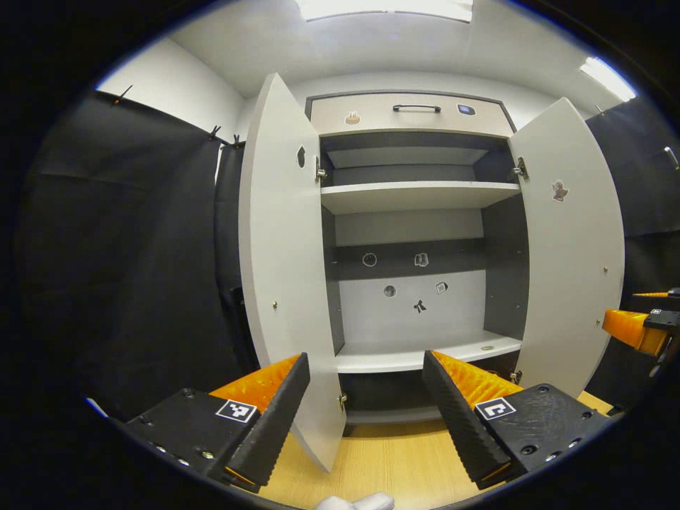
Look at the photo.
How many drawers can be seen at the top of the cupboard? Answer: There is one drawer at the top.
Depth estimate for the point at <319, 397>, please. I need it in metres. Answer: ~0.303 meters
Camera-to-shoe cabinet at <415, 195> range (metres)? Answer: ~0.472 meters
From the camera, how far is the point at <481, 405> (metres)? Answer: ~0.057 meters
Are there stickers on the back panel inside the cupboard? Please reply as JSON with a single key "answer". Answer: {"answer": "yes"}
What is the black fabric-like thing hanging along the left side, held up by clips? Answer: A black curtain
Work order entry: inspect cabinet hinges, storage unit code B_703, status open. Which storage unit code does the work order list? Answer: B_703
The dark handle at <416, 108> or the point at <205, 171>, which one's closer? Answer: the dark handle at <416, 108>
